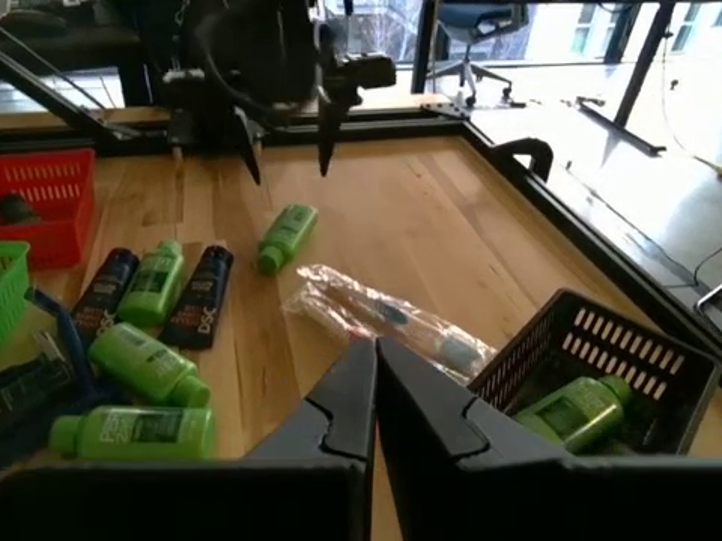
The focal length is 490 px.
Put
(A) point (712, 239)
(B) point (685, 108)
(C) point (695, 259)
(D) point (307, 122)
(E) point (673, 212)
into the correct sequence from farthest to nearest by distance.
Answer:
(B) point (685, 108)
(E) point (673, 212)
(A) point (712, 239)
(C) point (695, 259)
(D) point (307, 122)

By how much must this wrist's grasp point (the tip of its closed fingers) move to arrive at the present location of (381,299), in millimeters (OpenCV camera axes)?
(12, 7, 315)

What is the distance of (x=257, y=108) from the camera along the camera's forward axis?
0.35 metres

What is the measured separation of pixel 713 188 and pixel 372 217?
2700 millimetres

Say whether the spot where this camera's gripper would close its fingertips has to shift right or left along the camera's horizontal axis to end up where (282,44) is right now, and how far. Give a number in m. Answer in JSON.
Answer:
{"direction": "left", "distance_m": 0.057}

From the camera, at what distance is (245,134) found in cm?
39.2

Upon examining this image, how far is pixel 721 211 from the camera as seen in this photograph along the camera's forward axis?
2.37 m

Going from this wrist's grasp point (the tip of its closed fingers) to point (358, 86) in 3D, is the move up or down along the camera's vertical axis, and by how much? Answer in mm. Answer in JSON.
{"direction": "up", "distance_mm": 163}

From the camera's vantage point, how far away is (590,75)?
3.66 m

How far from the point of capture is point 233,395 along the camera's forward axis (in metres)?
0.35

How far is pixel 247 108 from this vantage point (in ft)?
1.16

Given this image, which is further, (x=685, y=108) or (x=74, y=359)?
(x=685, y=108)

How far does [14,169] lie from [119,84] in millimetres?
506

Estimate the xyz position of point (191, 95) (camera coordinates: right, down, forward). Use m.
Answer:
(-0.128, -0.133, 0.361)

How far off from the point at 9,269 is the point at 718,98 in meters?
4.50

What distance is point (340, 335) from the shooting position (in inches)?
15.59

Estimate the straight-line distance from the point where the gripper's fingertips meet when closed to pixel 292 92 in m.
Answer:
0.26

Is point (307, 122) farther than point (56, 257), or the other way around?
point (307, 122)

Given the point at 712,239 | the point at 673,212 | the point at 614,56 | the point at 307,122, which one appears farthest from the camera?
the point at 614,56

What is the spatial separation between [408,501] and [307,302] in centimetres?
34.5

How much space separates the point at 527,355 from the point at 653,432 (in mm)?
94

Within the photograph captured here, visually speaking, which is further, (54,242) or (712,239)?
(712,239)

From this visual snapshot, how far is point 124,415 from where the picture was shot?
300mm

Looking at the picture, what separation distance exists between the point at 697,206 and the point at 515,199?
2.29 metres

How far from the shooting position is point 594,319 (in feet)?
1.24

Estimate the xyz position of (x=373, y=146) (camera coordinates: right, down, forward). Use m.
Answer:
(0.017, -0.179, 0.704)

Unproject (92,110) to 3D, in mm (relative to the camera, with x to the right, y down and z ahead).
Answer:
(-422, -251, 738)
